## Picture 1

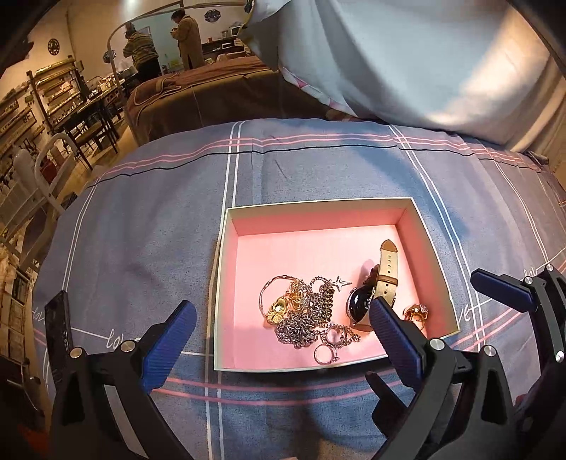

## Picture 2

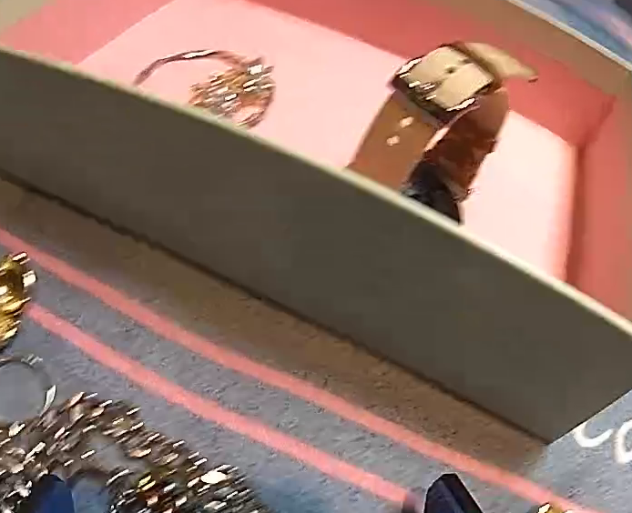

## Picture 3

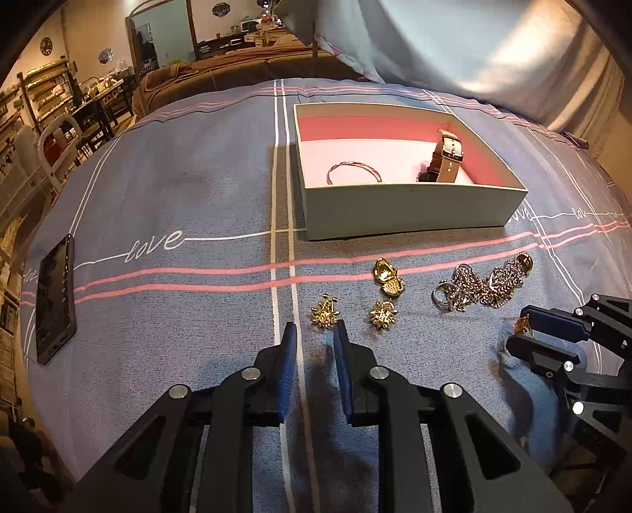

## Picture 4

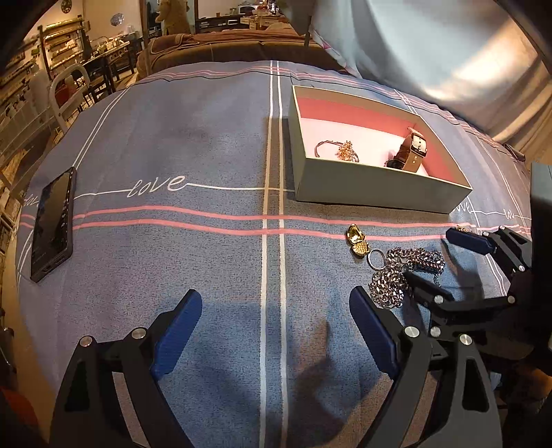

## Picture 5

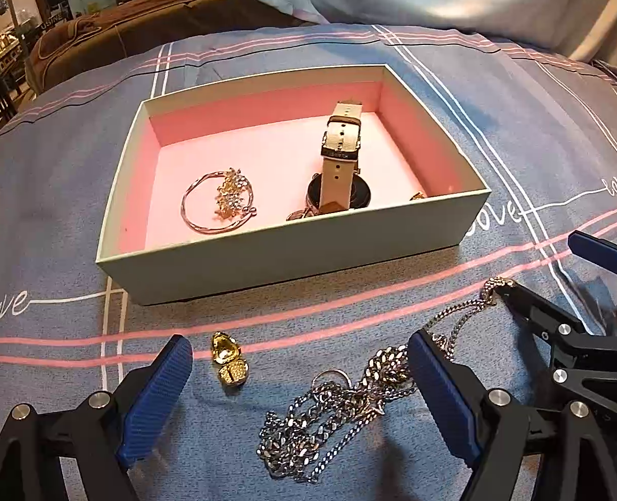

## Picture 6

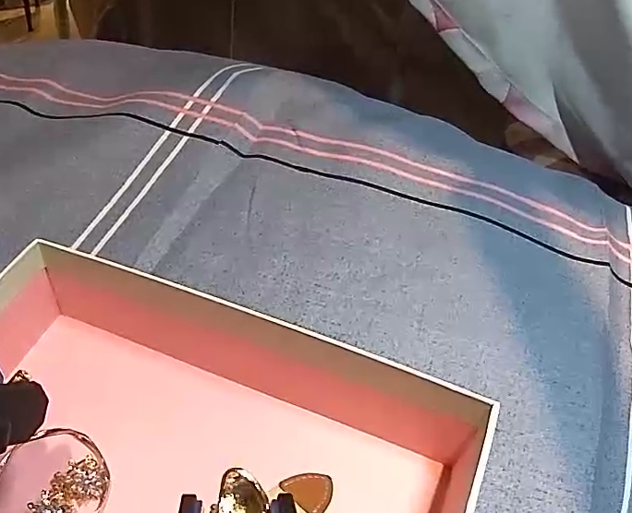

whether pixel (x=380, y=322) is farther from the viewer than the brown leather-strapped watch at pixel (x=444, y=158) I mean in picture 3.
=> No.
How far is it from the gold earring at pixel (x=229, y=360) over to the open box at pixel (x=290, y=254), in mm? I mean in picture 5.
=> I'd say 61 mm.
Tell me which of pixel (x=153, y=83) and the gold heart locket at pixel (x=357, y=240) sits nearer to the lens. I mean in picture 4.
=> It's the gold heart locket at pixel (x=357, y=240).
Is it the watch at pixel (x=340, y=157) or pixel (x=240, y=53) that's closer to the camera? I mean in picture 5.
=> The watch at pixel (x=340, y=157) is the nearer one.
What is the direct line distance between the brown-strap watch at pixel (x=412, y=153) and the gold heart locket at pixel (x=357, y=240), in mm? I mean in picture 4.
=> 112 mm
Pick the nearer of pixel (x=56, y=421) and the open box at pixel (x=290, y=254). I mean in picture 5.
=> That's pixel (x=56, y=421).
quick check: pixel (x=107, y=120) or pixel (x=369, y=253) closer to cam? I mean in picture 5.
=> Pixel (x=369, y=253) sits closer.
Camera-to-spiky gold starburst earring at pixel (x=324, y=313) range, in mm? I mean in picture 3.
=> Maybe 147 mm.
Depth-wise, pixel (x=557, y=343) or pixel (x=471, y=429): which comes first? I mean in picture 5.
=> The nearer one is pixel (x=471, y=429).
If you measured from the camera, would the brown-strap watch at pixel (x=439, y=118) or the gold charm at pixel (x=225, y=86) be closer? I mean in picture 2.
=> The brown-strap watch is nearer.
